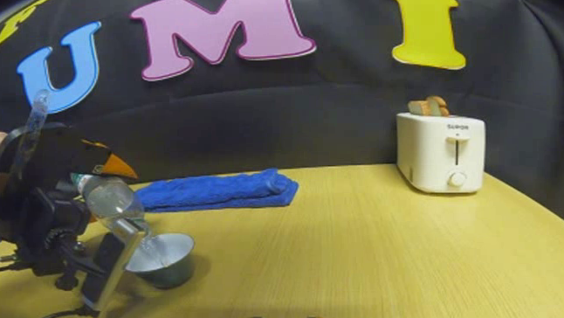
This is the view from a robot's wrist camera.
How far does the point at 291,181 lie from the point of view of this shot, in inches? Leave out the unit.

22.4

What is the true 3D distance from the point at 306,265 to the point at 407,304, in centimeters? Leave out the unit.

12.7

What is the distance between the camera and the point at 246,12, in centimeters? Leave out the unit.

53.1

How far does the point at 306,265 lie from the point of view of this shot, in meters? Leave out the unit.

0.293

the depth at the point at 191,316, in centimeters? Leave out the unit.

21.3

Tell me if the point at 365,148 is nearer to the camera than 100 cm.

Yes

